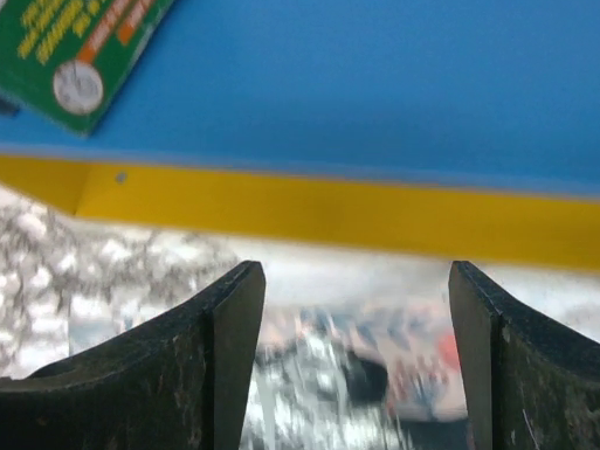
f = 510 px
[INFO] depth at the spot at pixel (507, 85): 21.5 cm
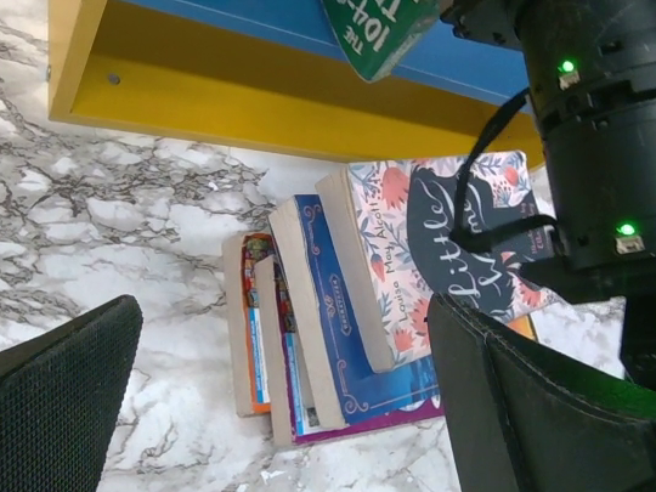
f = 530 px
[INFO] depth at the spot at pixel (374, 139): 53.8 cm
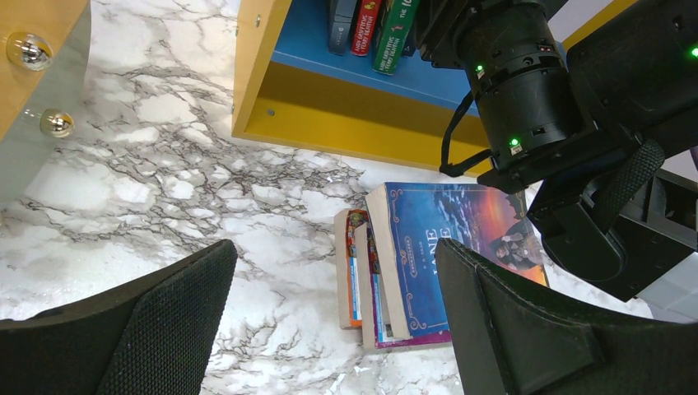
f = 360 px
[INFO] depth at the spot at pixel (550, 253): 21.8 cm
